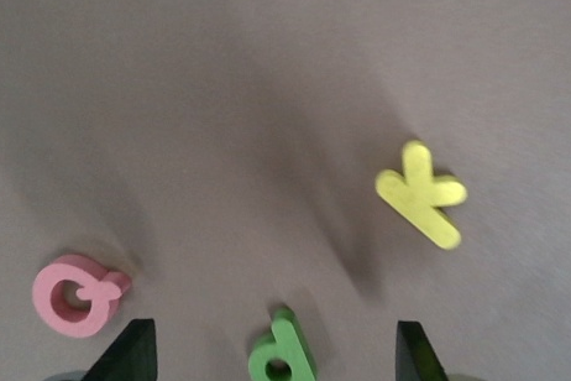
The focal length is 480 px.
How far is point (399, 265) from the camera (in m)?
0.172
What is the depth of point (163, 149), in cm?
17.3
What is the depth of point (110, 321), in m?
0.196
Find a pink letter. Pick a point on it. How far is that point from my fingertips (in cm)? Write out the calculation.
Where the fingertips would meet: at (275, 353), depth ≈ 16.4 cm
Pink letter: at (78, 296), depth ≈ 18.4 cm
Ahead = object depth - fingertip depth = 18.4 - 16.4 = 2.0 cm
Right of the fingertips ≈ -7.8 cm
Down from the fingertips ≈ -1.4 cm
Total distance = √(ahead² + right² + down²) = √(2.0² + (-7.8)² + (-1.4)²) = 8.2 cm
